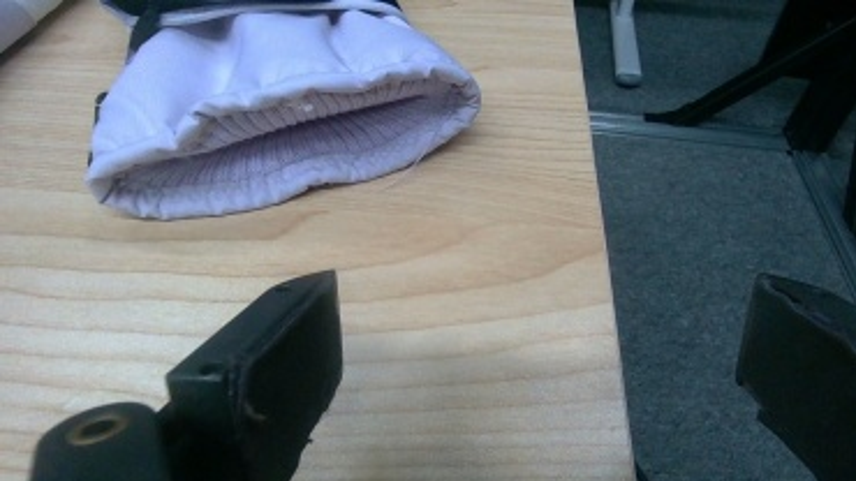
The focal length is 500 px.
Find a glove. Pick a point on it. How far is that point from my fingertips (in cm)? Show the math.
Where the fingertips would meet: pixel (529, 306), depth ≈ 11.2 cm
Glove: pixel (267, 102), depth ≈ 13.8 cm
Forward = object depth - fingertip depth = 13.8 - 11.2 = 2.6 cm
Right of the fingertips ≈ -7.0 cm
Down from the fingertips ≈ -5.5 cm
Distance = sqrt(forward^2 + right^2 + down^2) = sqrt(2.6^2 + (-7.0)^2 + (-5.5)^2) = 9.3 cm
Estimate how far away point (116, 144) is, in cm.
13.8
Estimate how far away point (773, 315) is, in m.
0.084
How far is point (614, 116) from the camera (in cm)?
124.2
